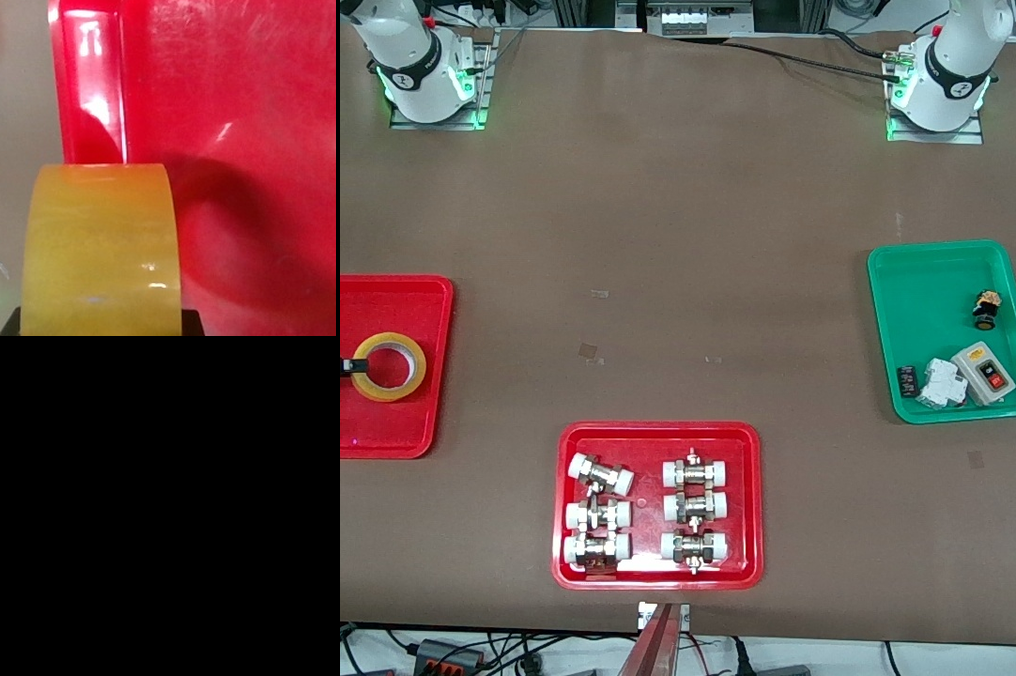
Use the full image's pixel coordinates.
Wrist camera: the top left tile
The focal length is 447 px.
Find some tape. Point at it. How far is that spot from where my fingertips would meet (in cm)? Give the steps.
Where the fingertips would meet: pixel (109, 333), depth ≈ 16.4 cm
Tape: pixel (101, 273), depth ≈ 12.8 cm
Ahead = object depth - fingertip depth = 12.8 - 16.4 = -3.6 cm
Right of the fingertips ≈ 0.0 cm
Down from the fingertips ≈ -3.0 cm
Total distance = √(ahead² + right² + down²) = √((-3.6)² + 0.0² + (-3.0)²) = 4.7 cm
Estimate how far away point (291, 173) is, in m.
0.168
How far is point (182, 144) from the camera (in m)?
0.216
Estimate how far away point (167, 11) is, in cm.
20.1
